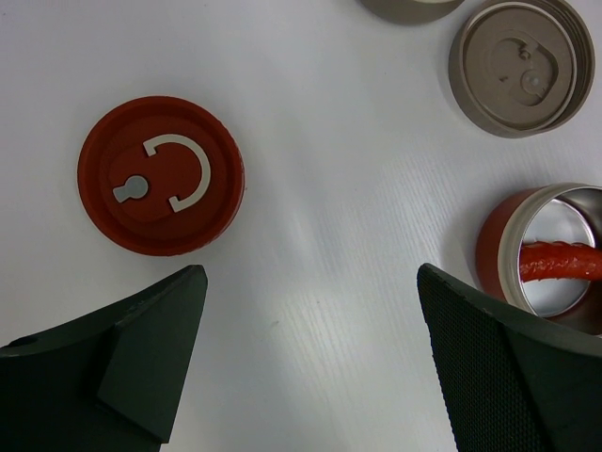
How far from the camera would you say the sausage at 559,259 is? The sausage at 559,259 sits about 0.274 meters away.
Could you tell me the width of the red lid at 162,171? Probably around 0.112 meters.
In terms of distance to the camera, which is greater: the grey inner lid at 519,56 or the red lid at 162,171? My answer is the grey inner lid.
